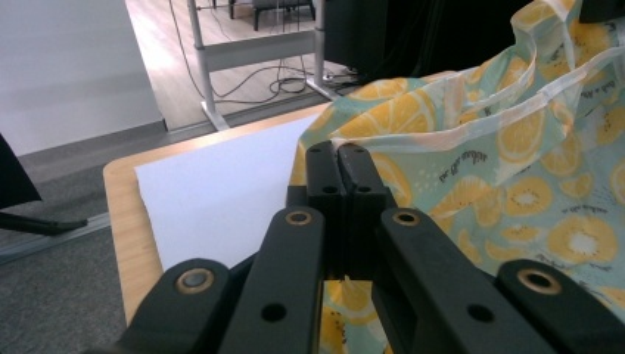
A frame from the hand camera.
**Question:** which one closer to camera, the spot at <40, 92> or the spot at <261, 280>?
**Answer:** the spot at <261, 280>

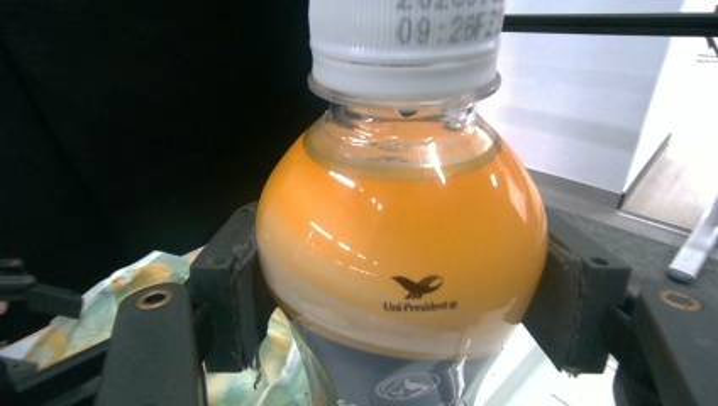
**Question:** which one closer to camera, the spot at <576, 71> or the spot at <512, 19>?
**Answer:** the spot at <512, 19>

